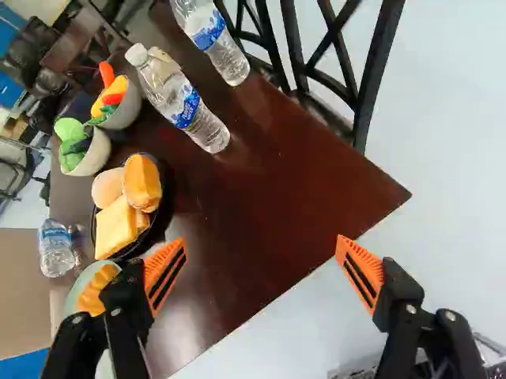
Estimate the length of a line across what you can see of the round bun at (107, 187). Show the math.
Real size ≈ 8.6 cm
Opposite edges: (107, 170), (107, 207)
Size in the image = 207 - 170 = 37 px
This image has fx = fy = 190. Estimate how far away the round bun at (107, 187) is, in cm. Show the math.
Depth = focal length · real size / size in the image = 190 · 8.6 / 37 = 44.2 cm
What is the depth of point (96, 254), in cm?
40.0
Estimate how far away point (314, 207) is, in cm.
28.0
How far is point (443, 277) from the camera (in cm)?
74.9
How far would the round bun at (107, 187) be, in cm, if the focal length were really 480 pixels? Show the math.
Depth = focal length · real size / size in the image = 480 · 8.6 / 37 = 111.6 cm
